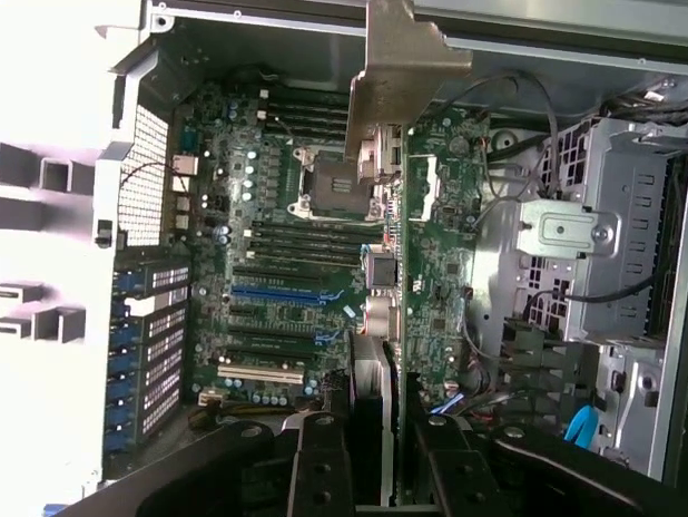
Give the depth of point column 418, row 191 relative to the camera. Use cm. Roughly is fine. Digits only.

45

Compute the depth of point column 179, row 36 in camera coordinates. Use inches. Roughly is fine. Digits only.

13

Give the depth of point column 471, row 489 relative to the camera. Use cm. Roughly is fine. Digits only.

8

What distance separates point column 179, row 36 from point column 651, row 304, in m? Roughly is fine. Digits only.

0.44

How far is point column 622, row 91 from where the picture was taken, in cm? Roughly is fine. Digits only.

36

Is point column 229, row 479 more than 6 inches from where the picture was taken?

no

